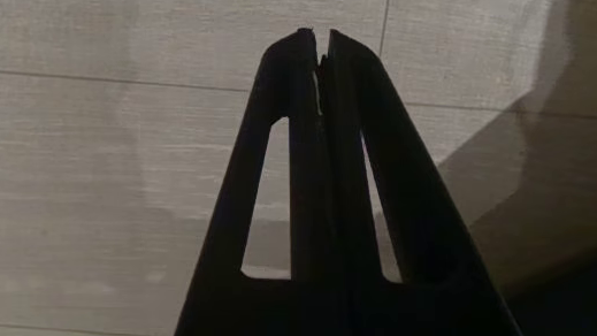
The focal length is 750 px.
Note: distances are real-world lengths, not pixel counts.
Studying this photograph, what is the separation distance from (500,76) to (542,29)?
37 mm

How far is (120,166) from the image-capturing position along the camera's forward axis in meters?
0.483

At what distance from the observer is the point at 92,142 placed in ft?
1.555

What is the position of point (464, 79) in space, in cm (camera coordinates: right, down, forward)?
(10.1, -5.5, 46.2)

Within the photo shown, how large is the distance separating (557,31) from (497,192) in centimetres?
11.3

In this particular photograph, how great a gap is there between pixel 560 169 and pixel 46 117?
33.1 centimetres

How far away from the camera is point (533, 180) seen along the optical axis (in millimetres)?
499

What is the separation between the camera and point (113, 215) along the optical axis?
1.642 feet

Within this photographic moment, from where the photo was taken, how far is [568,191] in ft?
1.652

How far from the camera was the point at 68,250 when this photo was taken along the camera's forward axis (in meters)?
0.513

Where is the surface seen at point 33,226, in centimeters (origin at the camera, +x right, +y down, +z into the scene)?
(-18.0, 3.9, 50.3)

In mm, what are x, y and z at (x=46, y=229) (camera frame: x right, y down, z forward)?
(-171, 41, 505)

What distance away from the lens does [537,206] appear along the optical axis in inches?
20.02

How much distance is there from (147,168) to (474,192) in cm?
21.4

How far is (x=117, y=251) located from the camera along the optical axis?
51.5cm

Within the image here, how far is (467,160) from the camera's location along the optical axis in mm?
490
